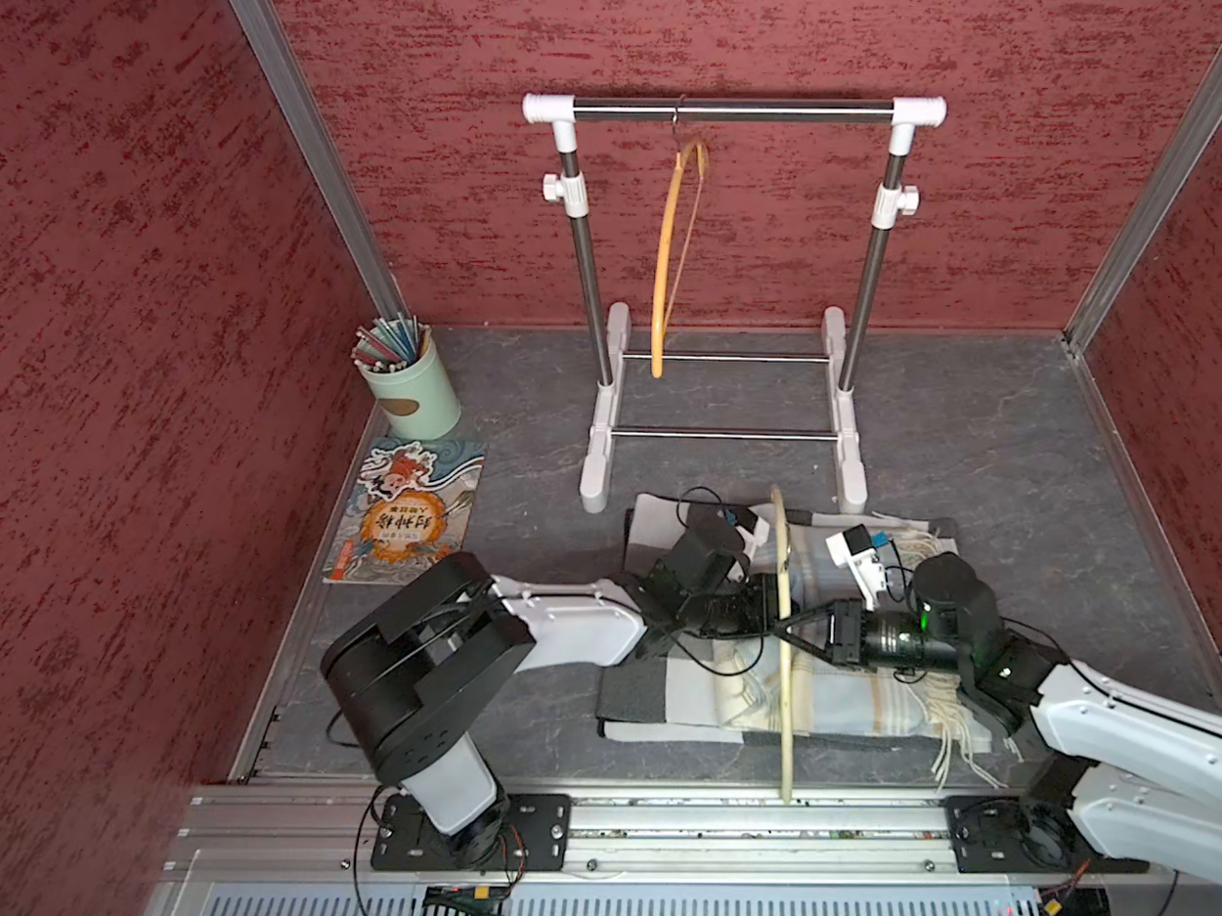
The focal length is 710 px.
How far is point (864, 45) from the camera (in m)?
0.883
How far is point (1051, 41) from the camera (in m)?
0.885
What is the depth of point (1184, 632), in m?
0.930
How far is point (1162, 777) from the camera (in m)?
0.522
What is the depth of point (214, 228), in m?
0.800
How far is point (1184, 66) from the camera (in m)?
0.914
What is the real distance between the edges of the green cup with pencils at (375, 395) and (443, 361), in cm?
11.4
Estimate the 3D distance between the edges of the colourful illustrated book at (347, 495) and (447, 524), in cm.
15.1
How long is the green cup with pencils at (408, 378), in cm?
19.3
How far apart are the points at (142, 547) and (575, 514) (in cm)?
47.9
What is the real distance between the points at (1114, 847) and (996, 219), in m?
0.825
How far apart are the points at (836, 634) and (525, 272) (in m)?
0.775
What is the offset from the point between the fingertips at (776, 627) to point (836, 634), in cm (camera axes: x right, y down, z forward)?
5.6, -0.9, -5.2
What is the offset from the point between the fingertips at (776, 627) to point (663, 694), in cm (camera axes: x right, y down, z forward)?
-12.8, 10.3, 6.9
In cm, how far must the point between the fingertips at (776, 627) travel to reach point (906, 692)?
18.9
